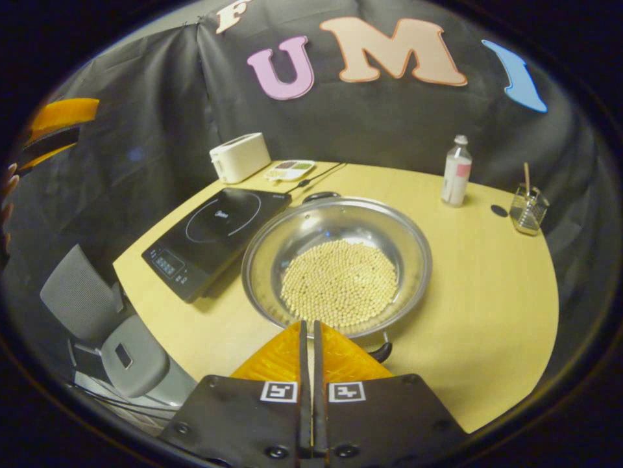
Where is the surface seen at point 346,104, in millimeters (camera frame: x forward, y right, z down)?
(512, 107, -446)

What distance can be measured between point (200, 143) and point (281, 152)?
0.413m

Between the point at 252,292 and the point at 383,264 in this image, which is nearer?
the point at 252,292

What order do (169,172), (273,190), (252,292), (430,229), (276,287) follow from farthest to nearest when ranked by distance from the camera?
(169,172) → (273,190) → (430,229) → (276,287) → (252,292)

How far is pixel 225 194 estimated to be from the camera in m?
0.510

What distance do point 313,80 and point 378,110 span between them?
22.8 cm

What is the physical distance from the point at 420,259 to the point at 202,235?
38.5 cm

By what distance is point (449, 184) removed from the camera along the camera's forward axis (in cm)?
40.2

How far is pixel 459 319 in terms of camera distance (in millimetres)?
220

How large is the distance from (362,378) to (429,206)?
47.3 centimetres

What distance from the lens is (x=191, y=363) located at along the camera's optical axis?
0.213 m

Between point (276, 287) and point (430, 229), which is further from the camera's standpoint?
point (430, 229)

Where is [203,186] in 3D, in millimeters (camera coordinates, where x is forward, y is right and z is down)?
(873, -512, -260)

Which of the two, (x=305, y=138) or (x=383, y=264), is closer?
(x=383, y=264)

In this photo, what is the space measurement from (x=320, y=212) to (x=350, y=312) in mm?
192

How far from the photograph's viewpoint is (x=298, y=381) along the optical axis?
0.234 ft

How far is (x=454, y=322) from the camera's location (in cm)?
22.0

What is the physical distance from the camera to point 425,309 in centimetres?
25.0

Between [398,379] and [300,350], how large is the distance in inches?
2.30

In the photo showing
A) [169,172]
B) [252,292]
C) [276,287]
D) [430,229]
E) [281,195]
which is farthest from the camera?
[169,172]

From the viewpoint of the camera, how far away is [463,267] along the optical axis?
290 mm

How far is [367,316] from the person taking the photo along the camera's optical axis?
25.7cm

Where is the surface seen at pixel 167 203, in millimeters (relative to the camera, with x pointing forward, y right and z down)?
(770, -647, -163)
